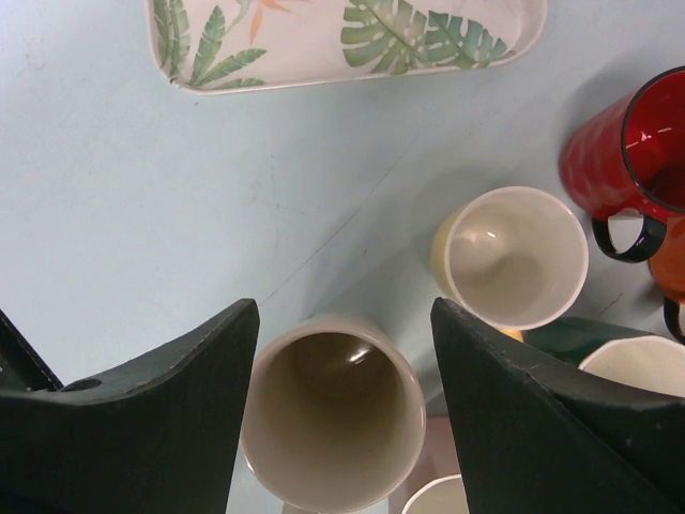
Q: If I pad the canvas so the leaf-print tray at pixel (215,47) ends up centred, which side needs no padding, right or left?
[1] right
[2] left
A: [1]
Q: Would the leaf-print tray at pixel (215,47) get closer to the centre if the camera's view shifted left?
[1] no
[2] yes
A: [2]
